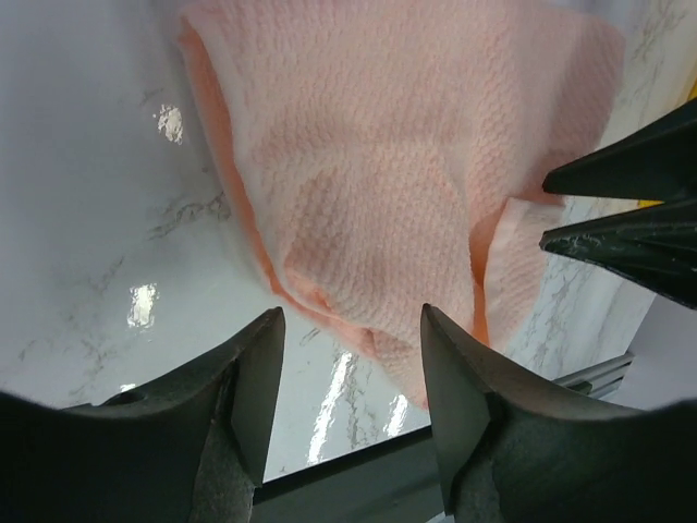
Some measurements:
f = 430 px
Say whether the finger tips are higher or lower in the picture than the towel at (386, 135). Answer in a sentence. The finger tips are lower in the picture.
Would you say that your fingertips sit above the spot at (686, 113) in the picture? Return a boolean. False.
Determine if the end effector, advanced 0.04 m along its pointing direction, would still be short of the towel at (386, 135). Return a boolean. True
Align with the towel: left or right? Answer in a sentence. To line up with the towel, the gripper must shift right.
